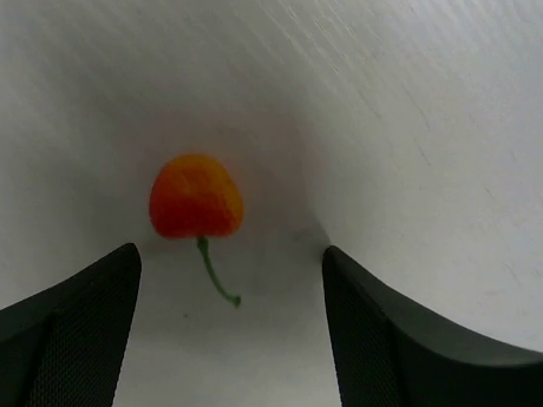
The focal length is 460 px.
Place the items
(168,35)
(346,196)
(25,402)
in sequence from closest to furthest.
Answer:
(25,402) → (168,35) → (346,196)

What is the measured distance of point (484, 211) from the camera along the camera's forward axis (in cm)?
13.9

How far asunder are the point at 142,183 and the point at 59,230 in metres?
0.032

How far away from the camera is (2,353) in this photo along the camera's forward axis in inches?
2.59

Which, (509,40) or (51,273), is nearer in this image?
(509,40)

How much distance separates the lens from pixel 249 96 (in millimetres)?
120

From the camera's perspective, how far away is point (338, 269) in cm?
12.8

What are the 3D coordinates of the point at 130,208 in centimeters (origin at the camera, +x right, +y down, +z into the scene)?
(-4.2, 0.1, 13.7)

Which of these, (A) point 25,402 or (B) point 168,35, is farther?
(B) point 168,35

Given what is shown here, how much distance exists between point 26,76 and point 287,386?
140 mm

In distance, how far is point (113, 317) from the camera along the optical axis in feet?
0.393

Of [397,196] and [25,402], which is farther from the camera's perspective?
[397,196]

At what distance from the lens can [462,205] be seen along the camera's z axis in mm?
138

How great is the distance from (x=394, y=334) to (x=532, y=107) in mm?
79

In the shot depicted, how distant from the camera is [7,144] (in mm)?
125

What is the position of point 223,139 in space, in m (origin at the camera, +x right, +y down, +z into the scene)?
(-0.013, -0.017, 0.126)

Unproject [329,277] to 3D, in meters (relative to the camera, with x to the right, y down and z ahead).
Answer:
(0.017, 0.022, 0.139)

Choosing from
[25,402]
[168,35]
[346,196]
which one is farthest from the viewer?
[346,196]

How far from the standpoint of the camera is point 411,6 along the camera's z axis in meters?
0.110

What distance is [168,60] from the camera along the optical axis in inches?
4.53

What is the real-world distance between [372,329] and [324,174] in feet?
0.171

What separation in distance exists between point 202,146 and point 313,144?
0.031 m
